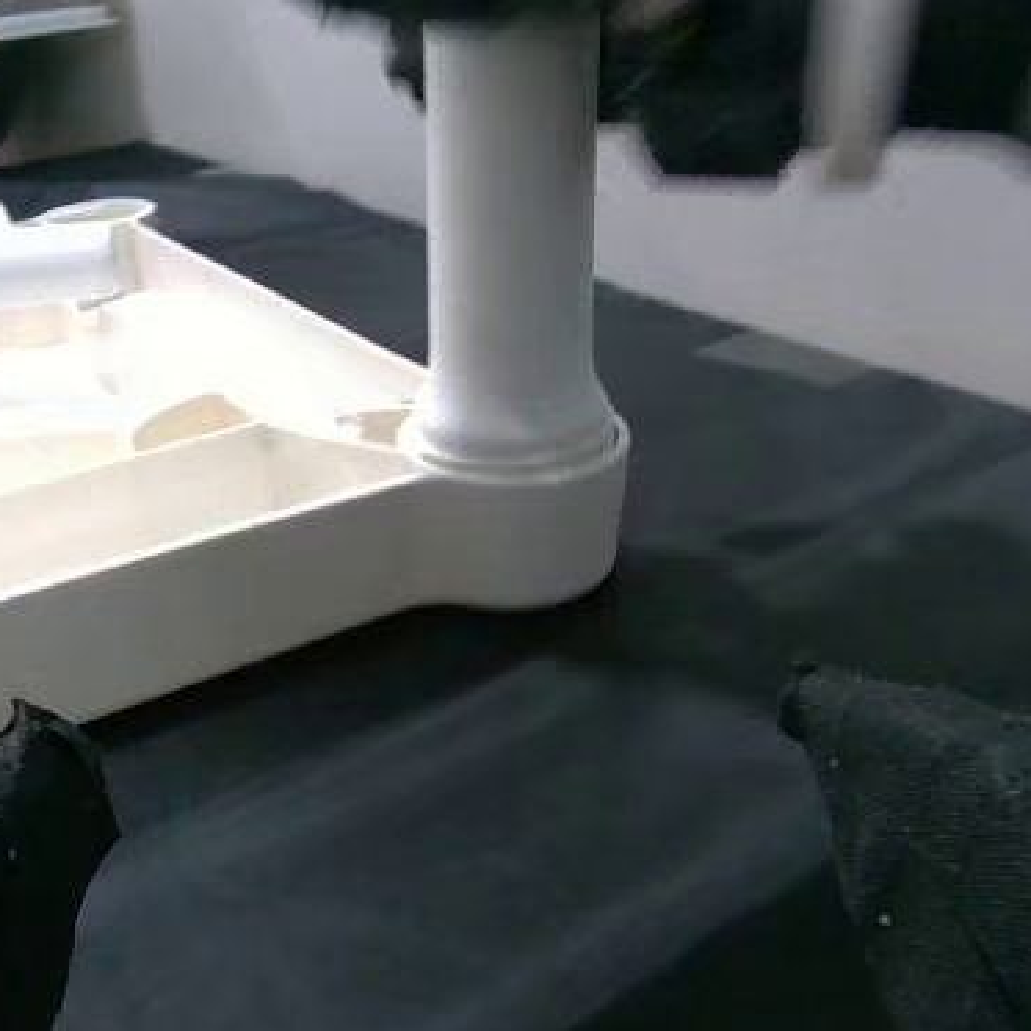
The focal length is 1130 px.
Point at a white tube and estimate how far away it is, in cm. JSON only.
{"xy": [509, 402], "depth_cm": 26.2}
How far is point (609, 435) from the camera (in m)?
0.28
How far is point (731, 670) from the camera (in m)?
0.26
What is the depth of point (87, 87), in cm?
85.4
